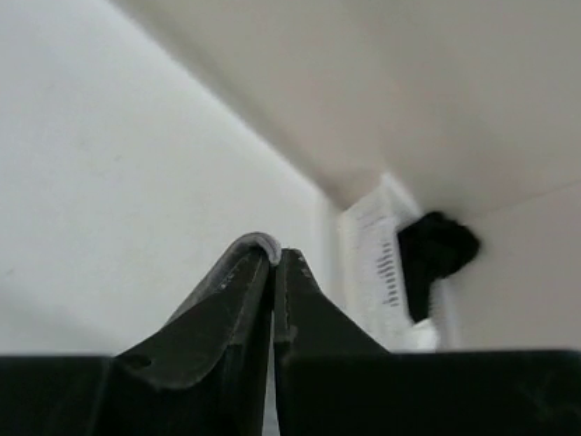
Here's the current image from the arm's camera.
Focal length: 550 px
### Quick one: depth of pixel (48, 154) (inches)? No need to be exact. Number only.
19

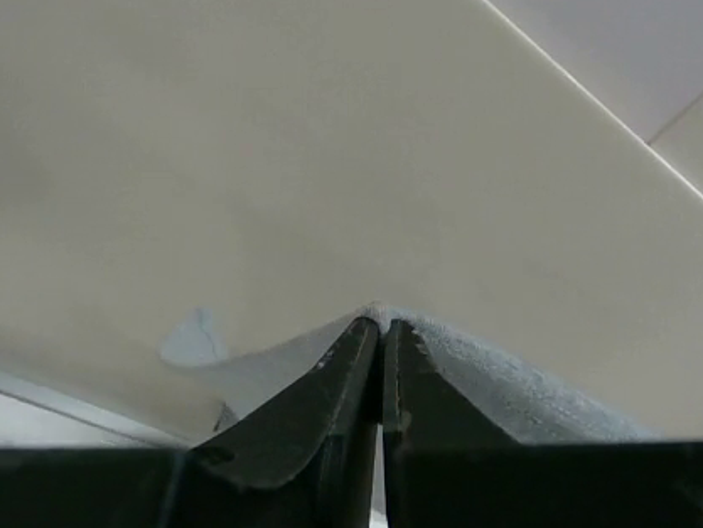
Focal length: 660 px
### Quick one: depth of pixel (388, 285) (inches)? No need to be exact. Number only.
24

